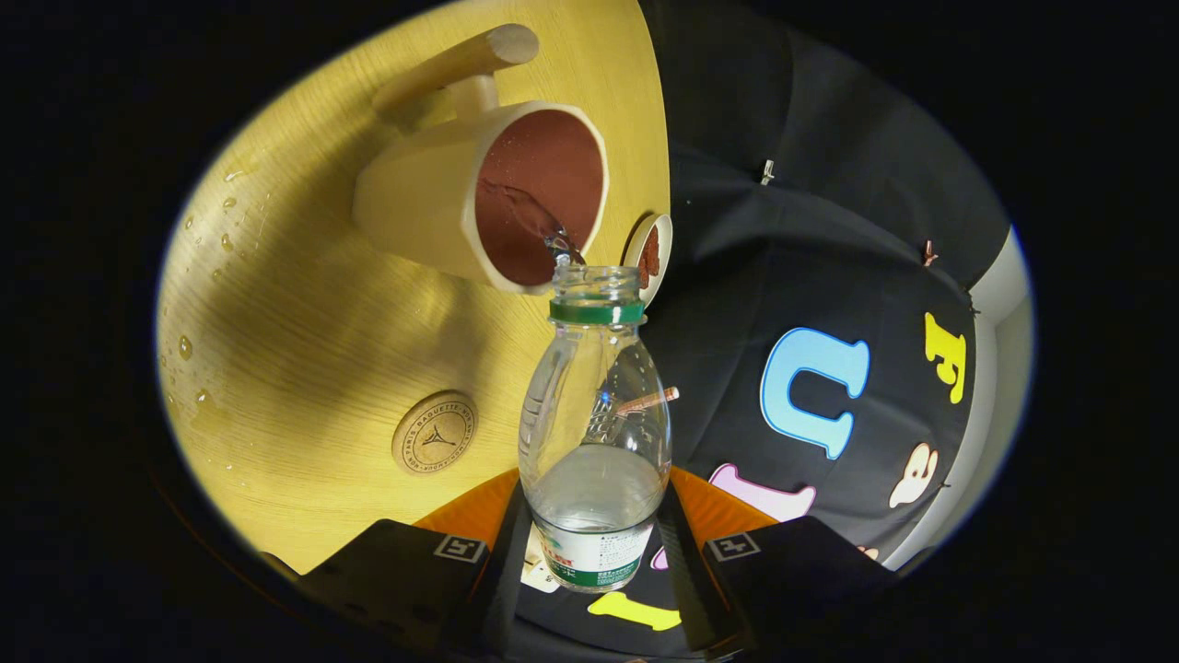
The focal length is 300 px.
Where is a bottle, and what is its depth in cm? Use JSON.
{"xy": [595, 426], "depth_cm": 9.5}
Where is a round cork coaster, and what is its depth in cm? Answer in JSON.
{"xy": [439, 422], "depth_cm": 25.7}
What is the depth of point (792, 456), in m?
0.49
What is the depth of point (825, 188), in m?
0.59
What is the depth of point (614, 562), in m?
0.10
